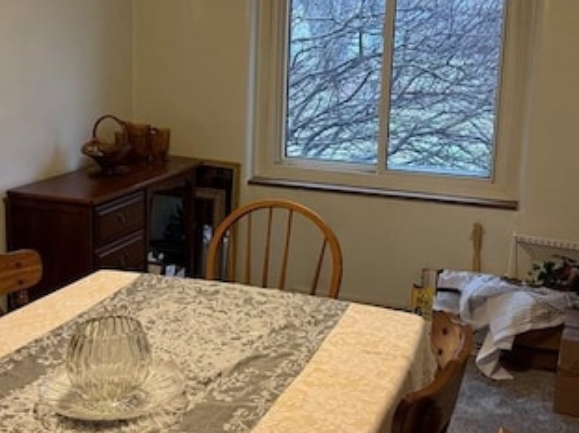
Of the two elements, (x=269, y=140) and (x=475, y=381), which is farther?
(x=269, y=140)

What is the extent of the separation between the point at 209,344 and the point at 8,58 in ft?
6.45

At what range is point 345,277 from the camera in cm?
399

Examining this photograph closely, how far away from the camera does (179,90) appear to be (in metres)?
4.03

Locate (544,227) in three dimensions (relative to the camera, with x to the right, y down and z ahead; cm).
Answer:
(118, 5, 364)

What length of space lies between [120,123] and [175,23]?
627 millimetres

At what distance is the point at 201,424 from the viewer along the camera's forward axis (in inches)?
54.6

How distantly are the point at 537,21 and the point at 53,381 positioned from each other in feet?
9.24

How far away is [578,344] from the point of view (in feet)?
9.69

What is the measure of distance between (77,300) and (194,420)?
694 mm

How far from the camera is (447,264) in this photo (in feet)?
12.5

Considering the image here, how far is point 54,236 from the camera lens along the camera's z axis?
3105 mm

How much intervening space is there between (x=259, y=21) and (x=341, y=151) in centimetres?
81

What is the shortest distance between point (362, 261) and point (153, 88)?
1455 millimetres

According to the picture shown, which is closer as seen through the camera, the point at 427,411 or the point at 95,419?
the point at 427,411

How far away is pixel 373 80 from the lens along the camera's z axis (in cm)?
390

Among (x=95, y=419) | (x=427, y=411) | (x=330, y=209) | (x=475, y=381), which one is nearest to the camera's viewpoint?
(x=427, y=411)

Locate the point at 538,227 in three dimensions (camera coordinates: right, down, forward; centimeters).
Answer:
(116, 5, 365)

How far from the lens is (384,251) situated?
390 centimetres

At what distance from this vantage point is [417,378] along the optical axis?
68.5 inches

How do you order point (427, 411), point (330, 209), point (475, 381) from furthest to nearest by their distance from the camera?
point (330, 209), point (475, 381), point (427, 411)

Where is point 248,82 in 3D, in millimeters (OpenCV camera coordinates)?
(-217, -702, 3927)
